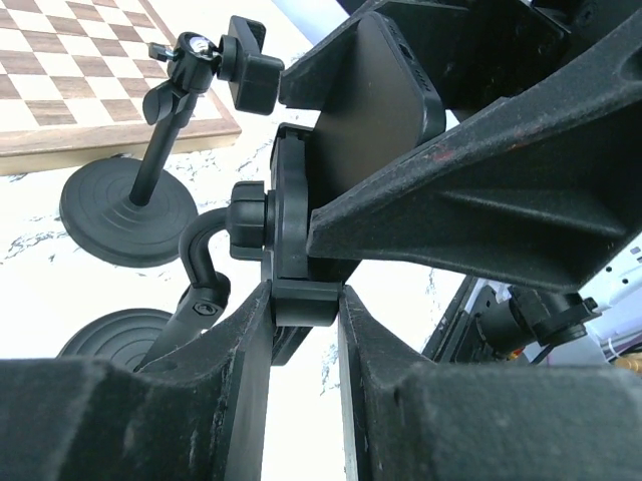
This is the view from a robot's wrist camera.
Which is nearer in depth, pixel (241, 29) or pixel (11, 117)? Pixel (241, 29)
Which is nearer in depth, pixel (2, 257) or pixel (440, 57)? Pixel (440, 57)
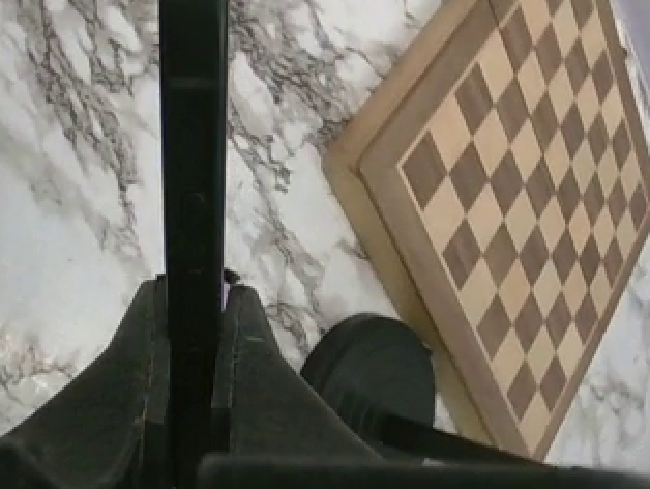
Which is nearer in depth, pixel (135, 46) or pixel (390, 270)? Pixel (135, 46)
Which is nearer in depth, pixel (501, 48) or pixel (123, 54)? Pixel (123, 54)
